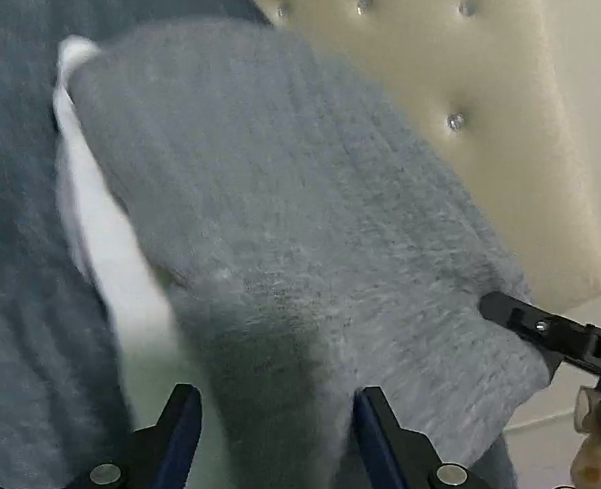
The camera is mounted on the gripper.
Estimate how far from the lens the tufted headboard at pixel (x=442, y=30) is.
a) 86.2cm b) 176.1cm c) 359.5cm d) 42.2cm
-> d
Length of the straight line joining the tufted headboard at pixel (x=442, y=30) and point (x=33, y=308)?
a) 195.6cm b) 388.1cm c) 98.5cm d) 49.6cm
-> d
From the camera, how far is point (x=534, y=443)?
a) 43.6cm b) 125.3cm c) 73.9cm
-> a
Which lies at the greater depth: point (x=21, y=174) or point (x=33, y=308)?
a) point (x=33, y=308) b) point (x=21, y=174)
-> b
Give me the depth of point (x=584, y=276).
a) 25.5cm b) 37.4cm
-> b
How much further from the camera does point (x=347, y=32) appear to be than point (x=544, y=134)?
a) 12.0cm b) 21.5cm c) 68.6cm d) 38.4cm
-> a
distance camera point (x=177, y=128)
a) 9.8cm b) 37.0cm c) 72.2cm d) 19.0cm
-> d
Distance, point (x=177, y=128) to point (x=21, y=174)?
a) 17.8cm b) 35.2cm
-> a
